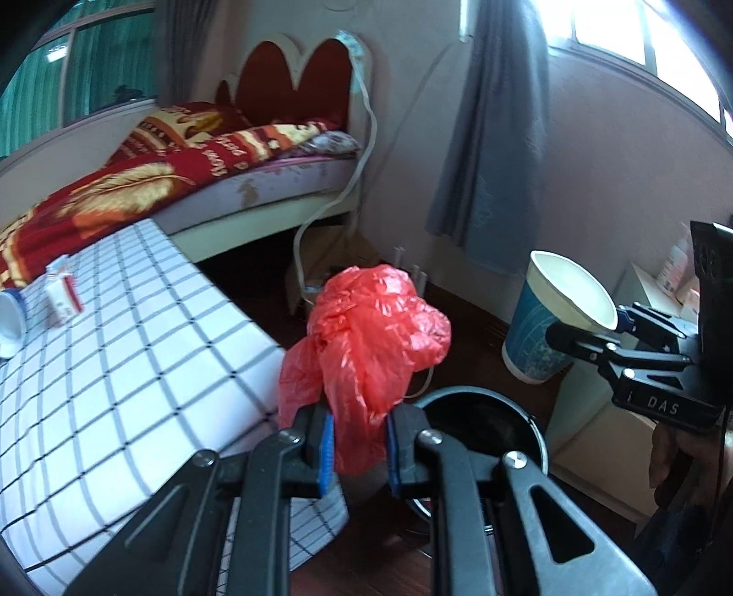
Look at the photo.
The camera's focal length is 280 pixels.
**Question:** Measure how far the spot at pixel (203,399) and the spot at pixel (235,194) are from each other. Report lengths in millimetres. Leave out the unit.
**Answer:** 634

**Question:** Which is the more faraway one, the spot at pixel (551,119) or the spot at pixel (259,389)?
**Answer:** spot at pixel (551,119)

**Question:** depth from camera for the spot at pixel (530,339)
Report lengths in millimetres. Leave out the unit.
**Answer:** 169

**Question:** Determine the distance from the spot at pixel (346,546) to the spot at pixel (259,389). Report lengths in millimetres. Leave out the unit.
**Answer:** 454

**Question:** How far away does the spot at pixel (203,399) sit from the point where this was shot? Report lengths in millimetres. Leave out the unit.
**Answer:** 153

